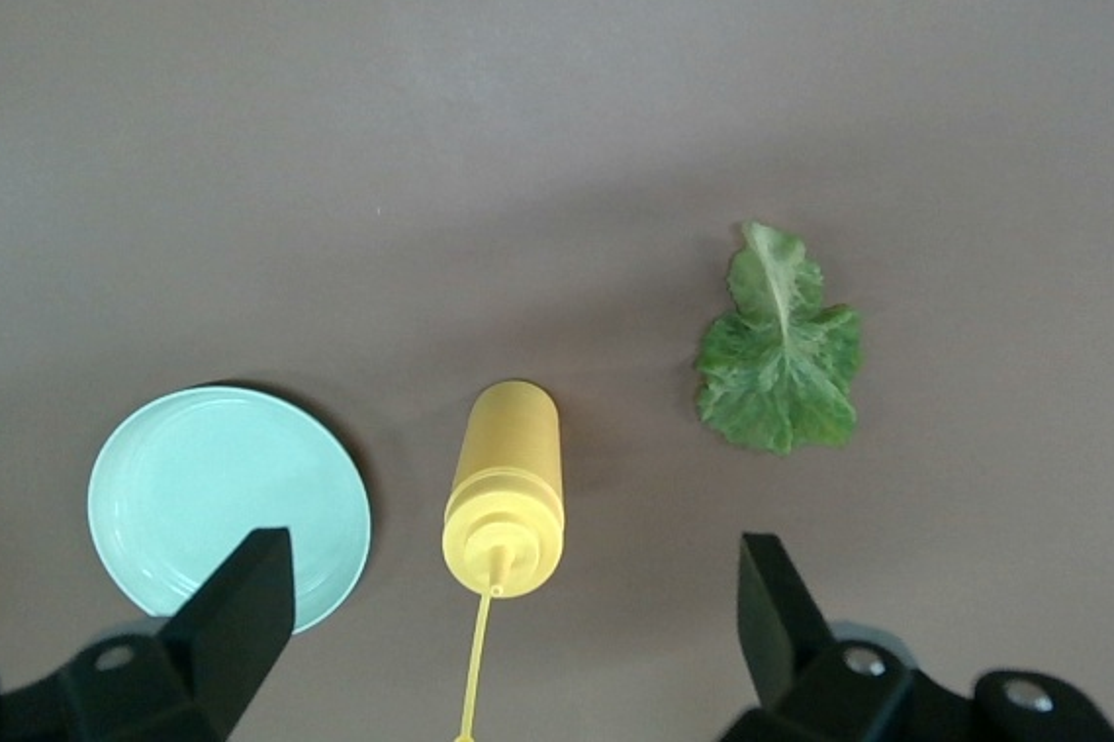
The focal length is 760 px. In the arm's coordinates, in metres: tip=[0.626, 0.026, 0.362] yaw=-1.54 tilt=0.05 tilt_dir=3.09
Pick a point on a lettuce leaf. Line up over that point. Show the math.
Lettuce leaf: pixel (782, 349)
Where the gripper would land: (555, 272)
Offset right in the image: about 0.154 m
Offset up in the image: about -0.052 m
Image right, in the arm's axes = (cos(yaw), sin(yaw)) = (cos(-1.54), sin(-1.54)) = (0.031, -1.000)
Image up, in the arm's axes = (-sin(yaw), cos(yaw)) = (1.000, 0.031)
Move = offset right * image right + offset up * image up = 0.154 * (0.031, -1.000) + (-0.052) * (1.000, 0.031) = (-0.047, -0.156) m
Target = tip + move = (0.626, 0.026) + (-0.047, -0.156) = (0.579, -0.130) m
Distance to move = sqrt((-0.047)^2 + (-0.156)^2) = 0.163 m
Lined up to begin with (within 0.02 m)? 0.163 >= 0.02, so no
